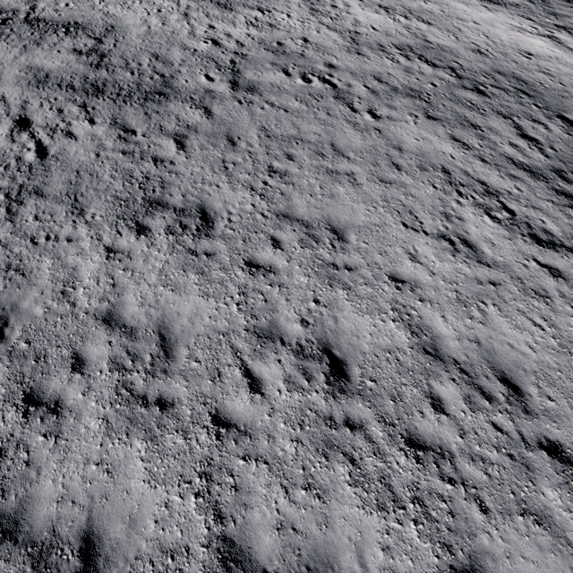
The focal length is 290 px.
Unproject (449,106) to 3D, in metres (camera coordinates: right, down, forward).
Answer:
(7.35, -8.07, 12.88)

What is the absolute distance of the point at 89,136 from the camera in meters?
10.9

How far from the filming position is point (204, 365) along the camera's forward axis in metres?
6.72

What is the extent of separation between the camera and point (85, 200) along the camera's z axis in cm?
927

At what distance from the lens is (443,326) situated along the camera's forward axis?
746 centimetres

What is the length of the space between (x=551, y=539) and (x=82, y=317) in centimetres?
1091

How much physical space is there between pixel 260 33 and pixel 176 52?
16.1 ft

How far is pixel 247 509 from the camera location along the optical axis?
5.36m

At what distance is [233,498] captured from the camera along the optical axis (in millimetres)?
5438

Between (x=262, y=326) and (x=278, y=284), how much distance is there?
1.31 meters

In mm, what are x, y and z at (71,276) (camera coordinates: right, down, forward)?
(-5886, -281, 7832)

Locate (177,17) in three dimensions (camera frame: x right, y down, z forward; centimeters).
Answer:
(-639, -1580, 1683)

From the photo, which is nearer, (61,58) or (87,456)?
(87,456)

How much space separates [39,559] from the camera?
4.92 meters

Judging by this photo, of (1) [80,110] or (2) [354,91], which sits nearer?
(1) [80,110]

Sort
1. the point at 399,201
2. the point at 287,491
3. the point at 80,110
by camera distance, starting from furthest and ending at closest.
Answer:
the point at 80,110
the point at 399,201
the point at 287,491

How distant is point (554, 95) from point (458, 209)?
10488mm

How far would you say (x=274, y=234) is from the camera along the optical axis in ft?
28.9

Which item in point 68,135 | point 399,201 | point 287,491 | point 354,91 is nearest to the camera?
point 287,491

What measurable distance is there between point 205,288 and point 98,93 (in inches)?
446

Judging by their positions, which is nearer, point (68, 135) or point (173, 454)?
point (173, 454)

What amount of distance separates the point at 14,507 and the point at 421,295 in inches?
389

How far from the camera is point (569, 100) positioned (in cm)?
1352
